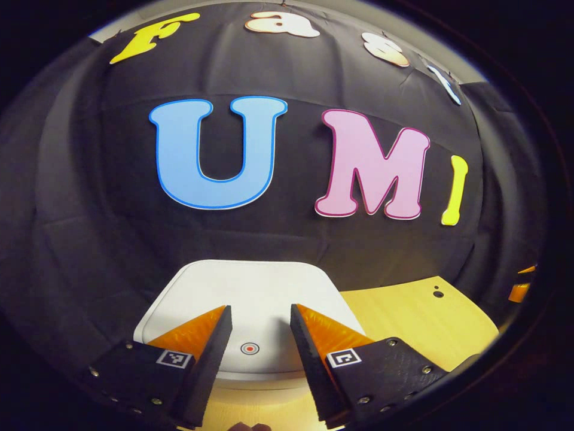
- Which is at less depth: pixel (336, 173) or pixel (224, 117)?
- Pixel (224, 117) is nearer the lens.
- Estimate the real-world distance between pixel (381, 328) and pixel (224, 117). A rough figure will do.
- Around 780 mm, point to point.
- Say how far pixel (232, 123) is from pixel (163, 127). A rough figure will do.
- Straight line: 173 mm.
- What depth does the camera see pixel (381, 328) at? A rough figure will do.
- Looks like 433 mm.
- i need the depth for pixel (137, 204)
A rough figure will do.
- Approximately 415 mm.
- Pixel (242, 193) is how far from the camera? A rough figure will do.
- Its depth is about 442 mm.
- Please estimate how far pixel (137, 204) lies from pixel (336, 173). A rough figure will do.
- I'd say 547 mm.
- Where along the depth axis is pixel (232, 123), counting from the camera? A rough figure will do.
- About 381 mm from the camera.
